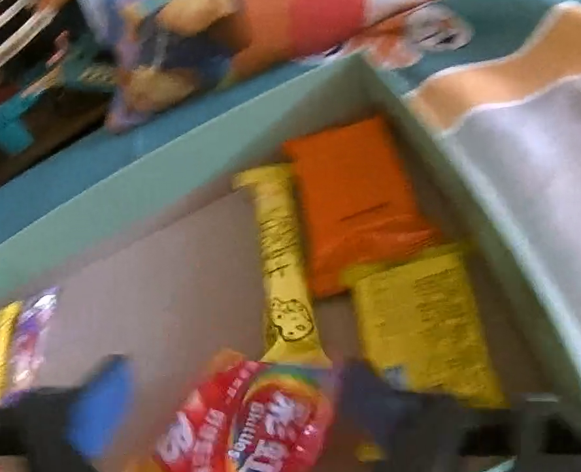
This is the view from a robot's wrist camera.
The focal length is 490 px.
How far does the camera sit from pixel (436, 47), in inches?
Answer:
13.9 inches
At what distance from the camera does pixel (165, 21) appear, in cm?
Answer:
37.9 centimetres
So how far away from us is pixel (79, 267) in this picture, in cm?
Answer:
34.3 centimetres
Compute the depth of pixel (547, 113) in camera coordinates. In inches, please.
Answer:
10.4 inches
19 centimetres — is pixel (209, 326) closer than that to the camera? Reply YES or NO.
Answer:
NO
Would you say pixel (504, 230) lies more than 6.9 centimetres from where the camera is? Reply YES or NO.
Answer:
YES
